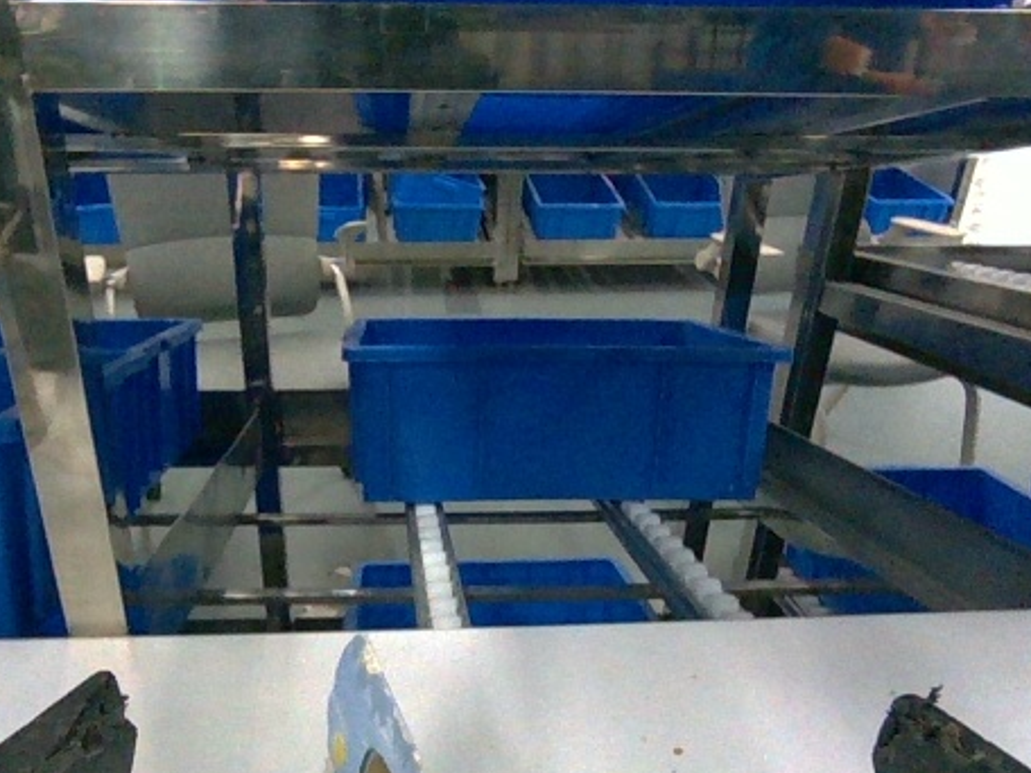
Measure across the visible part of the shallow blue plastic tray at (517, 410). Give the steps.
Real size ~ 43.7 cm
Endpoints: (351, 410), (765, 410)
Apparent size = 765 - 351 = 414 px
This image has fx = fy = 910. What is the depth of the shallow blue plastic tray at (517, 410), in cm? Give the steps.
Distance from the camera = focal length * real size / apparent size = 910 * 43.7 / 414 = 96.1 cm
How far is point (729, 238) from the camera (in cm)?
113.9
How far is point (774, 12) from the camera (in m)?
0.40
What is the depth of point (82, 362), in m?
0.49
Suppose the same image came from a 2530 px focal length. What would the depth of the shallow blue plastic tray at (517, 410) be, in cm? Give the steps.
Distance from the camera = focal length * real size / apparent size = 2530 * 43.7 / 414 = 267.1 cm
